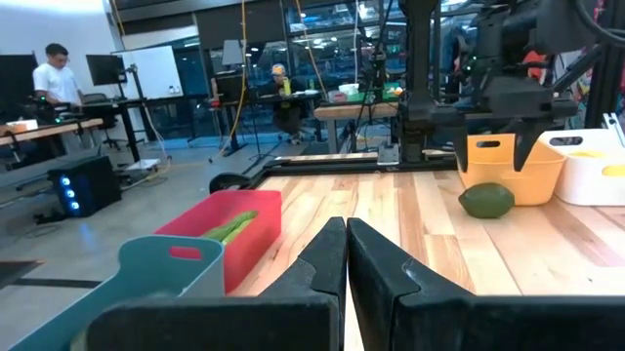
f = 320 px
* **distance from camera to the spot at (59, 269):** 2.03 m
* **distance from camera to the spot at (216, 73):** 3.90 m
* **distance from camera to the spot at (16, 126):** 2.60 m
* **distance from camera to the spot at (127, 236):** 2.38 m
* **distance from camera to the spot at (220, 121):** 4.37 m
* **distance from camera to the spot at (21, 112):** 3.13 m
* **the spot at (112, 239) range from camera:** 2.38 m
